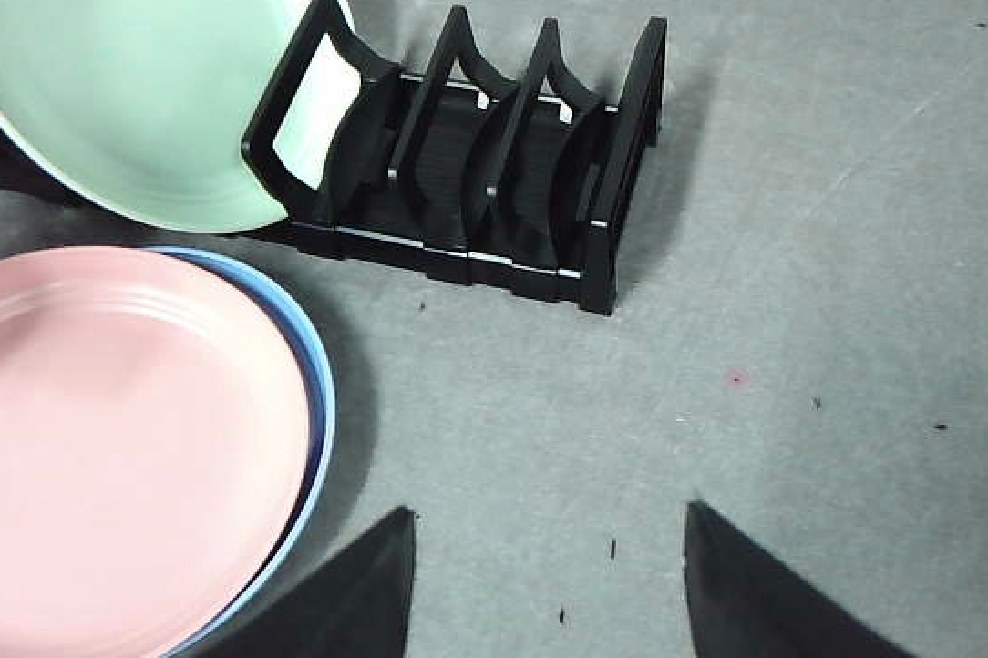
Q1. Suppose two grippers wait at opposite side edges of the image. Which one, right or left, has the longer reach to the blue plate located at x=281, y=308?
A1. Right.

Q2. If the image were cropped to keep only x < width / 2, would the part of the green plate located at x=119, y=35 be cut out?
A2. No.

